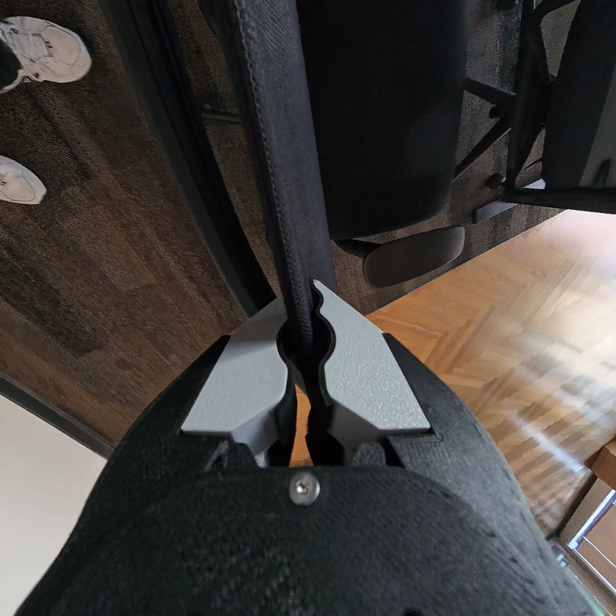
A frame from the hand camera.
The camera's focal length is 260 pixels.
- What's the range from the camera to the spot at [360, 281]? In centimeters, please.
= 128.1
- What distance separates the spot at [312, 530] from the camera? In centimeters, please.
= 4.5
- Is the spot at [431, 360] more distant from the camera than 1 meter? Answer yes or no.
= yes
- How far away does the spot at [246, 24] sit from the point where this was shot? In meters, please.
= 0.061
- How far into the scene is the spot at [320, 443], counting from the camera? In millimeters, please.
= 102
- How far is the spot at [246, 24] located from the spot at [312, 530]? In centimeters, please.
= 10.8
